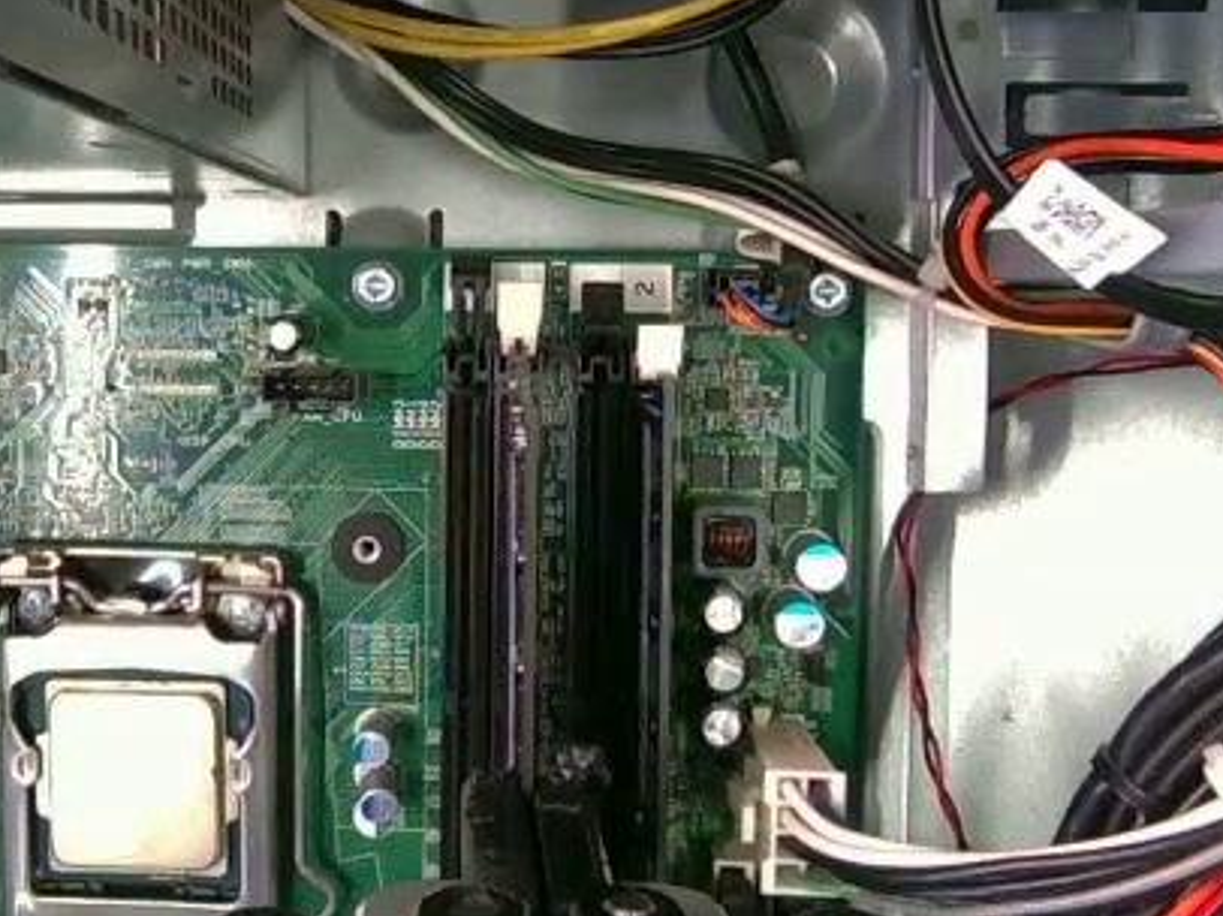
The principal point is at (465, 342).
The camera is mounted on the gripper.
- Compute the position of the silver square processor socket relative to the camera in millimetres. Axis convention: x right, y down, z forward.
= -55, 75, 196
